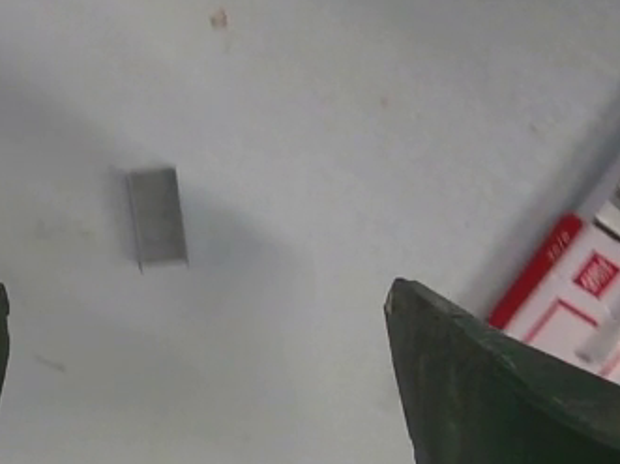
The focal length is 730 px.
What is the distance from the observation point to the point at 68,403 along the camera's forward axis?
0.204 m

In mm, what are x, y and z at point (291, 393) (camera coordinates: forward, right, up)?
(214, -6, -47)

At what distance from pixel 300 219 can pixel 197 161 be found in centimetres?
3.2

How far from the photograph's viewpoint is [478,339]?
11.7 cm

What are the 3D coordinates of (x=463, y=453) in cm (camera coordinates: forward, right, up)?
(11.7, 2.3, -3.4)

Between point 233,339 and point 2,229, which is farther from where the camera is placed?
point 233,339

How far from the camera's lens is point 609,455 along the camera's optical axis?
8.0 centimetres

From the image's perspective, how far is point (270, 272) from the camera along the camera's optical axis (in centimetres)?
20.2

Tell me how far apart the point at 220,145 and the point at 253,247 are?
0.030m

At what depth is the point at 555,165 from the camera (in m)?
0.207

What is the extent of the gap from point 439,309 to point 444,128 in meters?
0.079

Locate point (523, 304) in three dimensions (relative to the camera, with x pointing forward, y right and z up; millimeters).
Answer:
(208, 57, -19)

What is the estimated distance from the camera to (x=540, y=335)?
0.210m

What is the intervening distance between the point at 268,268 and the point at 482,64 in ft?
0.254

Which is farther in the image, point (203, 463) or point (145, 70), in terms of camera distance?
point (203, 463)

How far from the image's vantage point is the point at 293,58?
0.611ft

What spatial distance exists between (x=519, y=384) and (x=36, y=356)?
0.143 meters

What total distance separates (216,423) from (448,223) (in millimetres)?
88

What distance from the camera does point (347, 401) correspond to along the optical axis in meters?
0.218

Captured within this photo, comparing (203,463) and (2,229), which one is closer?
(2,229)

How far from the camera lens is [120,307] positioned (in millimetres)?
198
